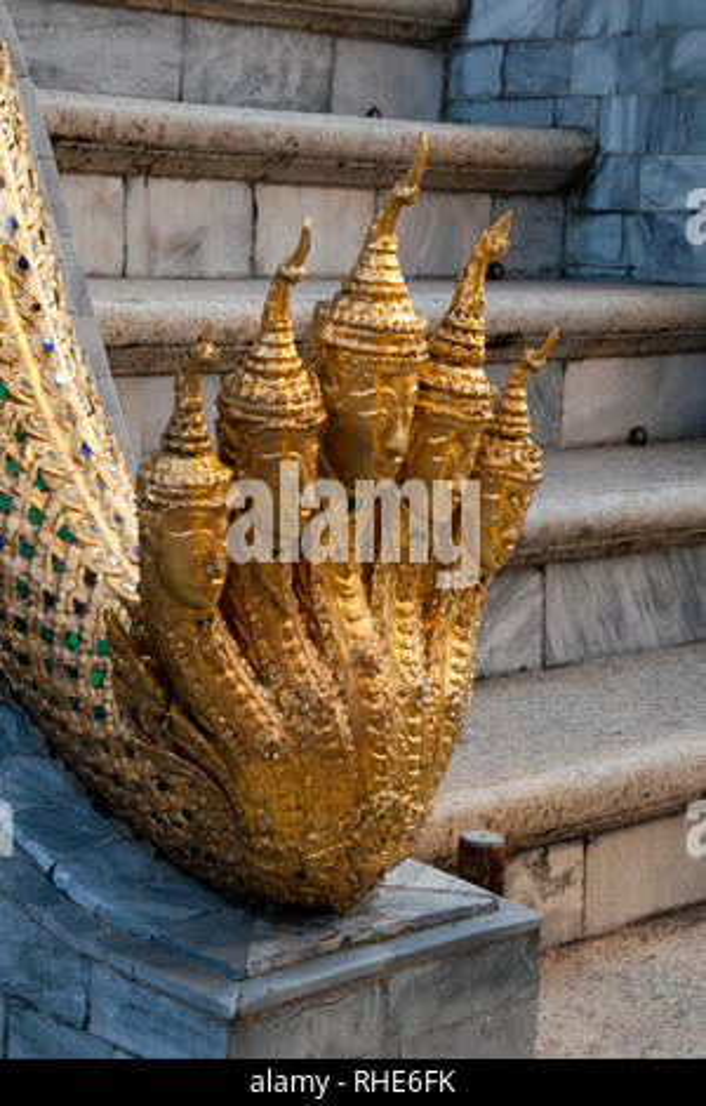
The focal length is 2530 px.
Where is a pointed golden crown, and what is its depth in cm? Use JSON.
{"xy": [377, 292], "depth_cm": 318.3}
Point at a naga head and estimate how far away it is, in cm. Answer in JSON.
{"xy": [373, 351], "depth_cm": 316.1}
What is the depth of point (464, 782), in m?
4.12
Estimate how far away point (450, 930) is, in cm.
343.3
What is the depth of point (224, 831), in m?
3.29
